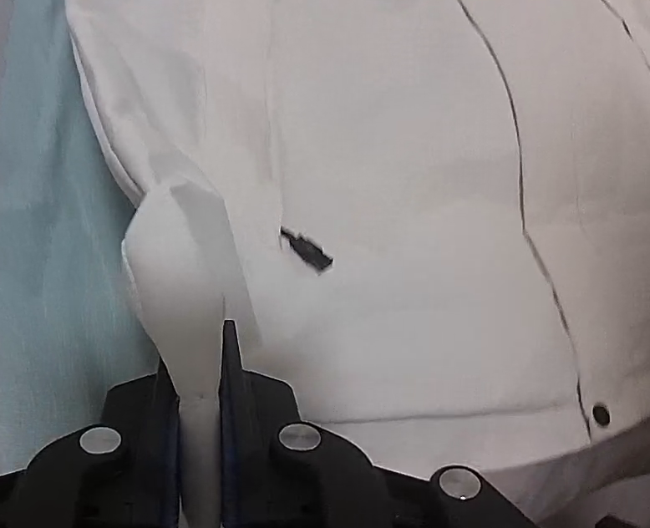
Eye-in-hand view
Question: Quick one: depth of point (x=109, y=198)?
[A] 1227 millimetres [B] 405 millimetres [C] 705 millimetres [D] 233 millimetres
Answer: D

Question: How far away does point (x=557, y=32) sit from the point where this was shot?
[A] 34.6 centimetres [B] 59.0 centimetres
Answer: A

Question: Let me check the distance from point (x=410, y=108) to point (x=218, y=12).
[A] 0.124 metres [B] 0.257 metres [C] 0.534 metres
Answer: A

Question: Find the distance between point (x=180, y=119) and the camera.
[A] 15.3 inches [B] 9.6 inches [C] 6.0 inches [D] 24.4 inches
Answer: B

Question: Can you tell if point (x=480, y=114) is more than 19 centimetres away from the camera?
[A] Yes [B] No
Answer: A

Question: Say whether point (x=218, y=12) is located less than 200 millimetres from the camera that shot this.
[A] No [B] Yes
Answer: A

